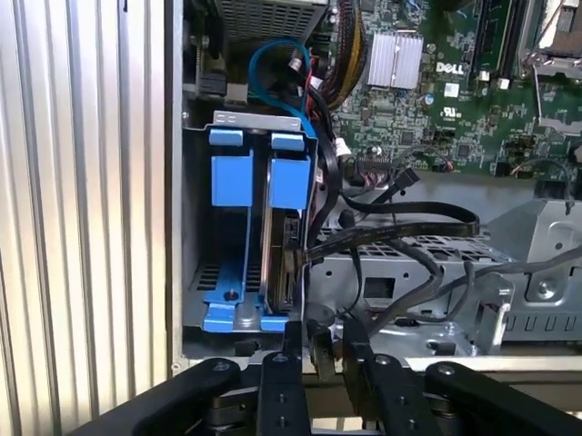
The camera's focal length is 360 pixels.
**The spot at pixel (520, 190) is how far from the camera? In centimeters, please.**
36.8

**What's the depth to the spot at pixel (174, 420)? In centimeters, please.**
9.0

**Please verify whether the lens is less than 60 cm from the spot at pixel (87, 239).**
Yes

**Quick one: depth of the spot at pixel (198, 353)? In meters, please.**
0.197

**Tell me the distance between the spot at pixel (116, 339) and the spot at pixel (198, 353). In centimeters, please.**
20.9

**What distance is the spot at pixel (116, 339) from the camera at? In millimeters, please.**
358

